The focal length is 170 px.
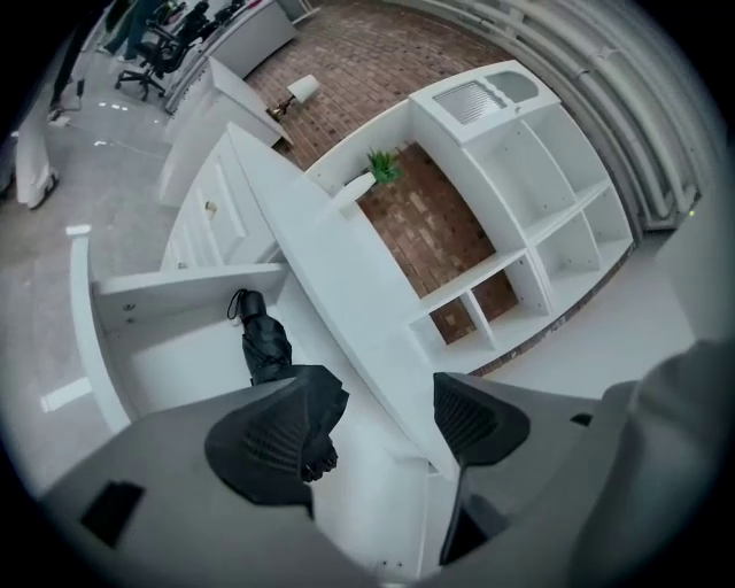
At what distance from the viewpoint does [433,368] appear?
62.3cm

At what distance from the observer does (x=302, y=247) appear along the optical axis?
29.6cm

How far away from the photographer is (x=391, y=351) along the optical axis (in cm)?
38.3

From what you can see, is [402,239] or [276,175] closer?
[276,175]

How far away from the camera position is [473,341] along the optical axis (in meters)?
0.68

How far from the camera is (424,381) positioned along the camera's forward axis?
0.46 meters

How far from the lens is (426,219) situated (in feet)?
2.65

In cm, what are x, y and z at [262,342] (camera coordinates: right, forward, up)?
(-14.4, 20.8, -6.7)

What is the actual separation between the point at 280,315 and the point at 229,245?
0.18 meters

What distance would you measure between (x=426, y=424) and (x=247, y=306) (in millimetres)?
425

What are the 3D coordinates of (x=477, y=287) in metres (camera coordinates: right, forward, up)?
(0.549, 0.802, 0.027)

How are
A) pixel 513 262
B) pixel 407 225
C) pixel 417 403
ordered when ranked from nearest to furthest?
pixel 417 403, pixel 513 262, pixel 407 225

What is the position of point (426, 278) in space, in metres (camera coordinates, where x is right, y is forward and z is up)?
(0.292, 0.857, 0.074)

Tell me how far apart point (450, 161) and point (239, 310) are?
2.794ft

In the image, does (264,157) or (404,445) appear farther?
(264,157)

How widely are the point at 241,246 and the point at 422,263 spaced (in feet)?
2.51

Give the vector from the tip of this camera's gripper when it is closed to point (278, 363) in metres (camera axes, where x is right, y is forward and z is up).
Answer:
(-0.126, 0.093, -0.039)

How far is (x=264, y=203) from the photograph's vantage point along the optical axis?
25.9cm

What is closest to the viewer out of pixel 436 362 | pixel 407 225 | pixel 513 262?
pixel 513 262

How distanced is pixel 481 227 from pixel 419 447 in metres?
0.91

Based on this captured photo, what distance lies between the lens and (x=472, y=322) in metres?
0.83

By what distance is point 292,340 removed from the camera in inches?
12.47

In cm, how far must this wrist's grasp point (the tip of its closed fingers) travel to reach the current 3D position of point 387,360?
25.0

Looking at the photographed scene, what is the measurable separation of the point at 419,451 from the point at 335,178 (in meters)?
0.99

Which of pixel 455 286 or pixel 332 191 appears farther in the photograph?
pixel 332 191

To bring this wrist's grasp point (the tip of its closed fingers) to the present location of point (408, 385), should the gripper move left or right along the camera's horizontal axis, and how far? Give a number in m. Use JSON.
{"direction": "right", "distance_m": 0.079}

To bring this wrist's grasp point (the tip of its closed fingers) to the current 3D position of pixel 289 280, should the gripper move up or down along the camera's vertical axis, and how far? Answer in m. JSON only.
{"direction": "up", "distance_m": 0.076}
